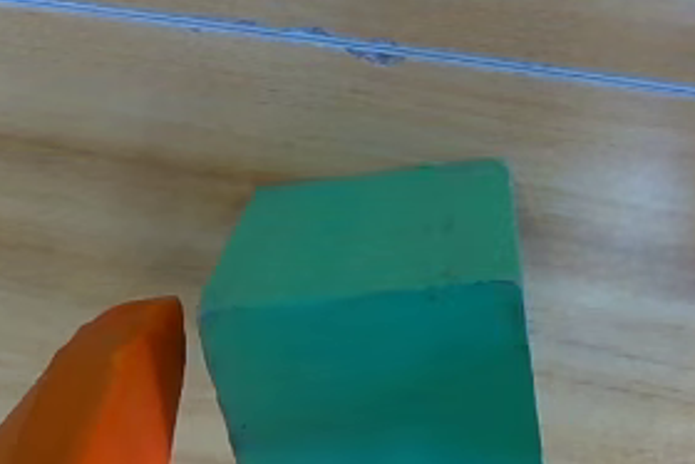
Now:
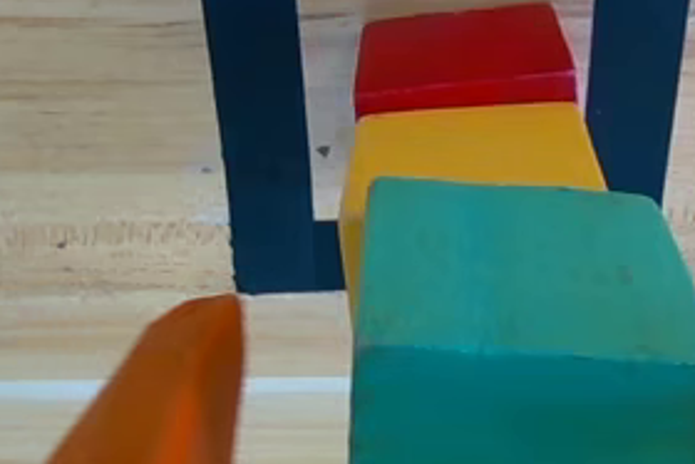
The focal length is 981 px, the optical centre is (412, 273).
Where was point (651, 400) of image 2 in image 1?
moved
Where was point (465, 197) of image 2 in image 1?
moved
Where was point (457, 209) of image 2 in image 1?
moved
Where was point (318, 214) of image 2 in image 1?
out of view
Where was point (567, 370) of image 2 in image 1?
moved
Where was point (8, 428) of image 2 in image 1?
out of view
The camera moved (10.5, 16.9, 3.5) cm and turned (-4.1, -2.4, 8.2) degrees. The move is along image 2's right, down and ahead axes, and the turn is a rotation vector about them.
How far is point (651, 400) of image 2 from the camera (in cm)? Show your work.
Same point in image 1: it moved, so can't triangulate
Depth ≈ 10.5 cm
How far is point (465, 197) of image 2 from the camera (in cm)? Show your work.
Same point in image 1: it moved, so can't triangulate
Depth ≈ 13.0 cm
